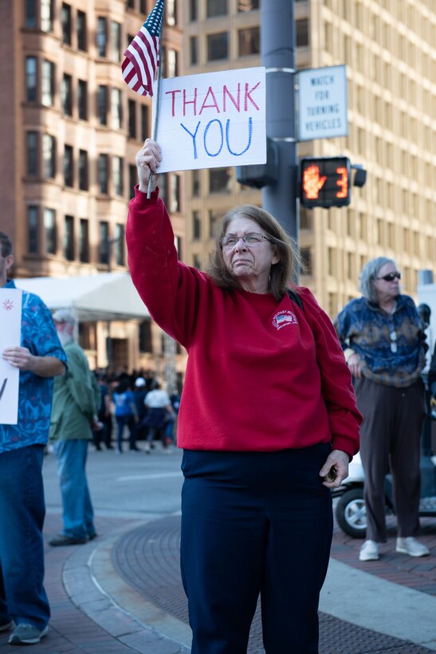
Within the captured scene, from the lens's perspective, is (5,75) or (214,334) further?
(5,75)

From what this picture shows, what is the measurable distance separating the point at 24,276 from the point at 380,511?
56.2m

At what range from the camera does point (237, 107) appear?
5233 mm

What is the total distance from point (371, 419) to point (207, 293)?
498 cm

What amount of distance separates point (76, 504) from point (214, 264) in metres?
7.60

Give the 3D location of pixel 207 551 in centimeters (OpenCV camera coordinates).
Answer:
(-3, 69, 496)

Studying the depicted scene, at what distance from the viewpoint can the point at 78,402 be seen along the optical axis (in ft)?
42.4

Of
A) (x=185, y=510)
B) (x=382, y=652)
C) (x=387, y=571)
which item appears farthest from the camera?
(x=387, y=571)

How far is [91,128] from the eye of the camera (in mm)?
72794

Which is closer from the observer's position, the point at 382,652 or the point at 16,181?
the point at 382,652

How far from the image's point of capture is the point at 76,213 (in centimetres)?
7102

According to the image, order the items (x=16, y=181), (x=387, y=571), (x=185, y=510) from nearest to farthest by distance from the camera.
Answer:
(x=185, y=510) < (x=387, y=571) < (x=16, y=181)

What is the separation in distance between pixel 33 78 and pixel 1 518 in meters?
61.0

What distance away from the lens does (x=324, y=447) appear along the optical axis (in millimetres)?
5210

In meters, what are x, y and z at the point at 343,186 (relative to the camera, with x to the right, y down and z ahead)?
(1.07, -1.19, 13.78)

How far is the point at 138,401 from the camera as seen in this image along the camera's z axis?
38.1 m

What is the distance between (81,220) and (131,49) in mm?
67668

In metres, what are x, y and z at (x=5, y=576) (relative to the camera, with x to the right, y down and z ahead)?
(-0.99, 1.16, 7.58)

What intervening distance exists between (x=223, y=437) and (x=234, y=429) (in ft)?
0.14

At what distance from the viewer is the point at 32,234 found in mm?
67044

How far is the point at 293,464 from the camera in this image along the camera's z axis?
504 centimetres

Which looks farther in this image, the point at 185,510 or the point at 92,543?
the point at 92,543

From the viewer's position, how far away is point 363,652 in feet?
22.8
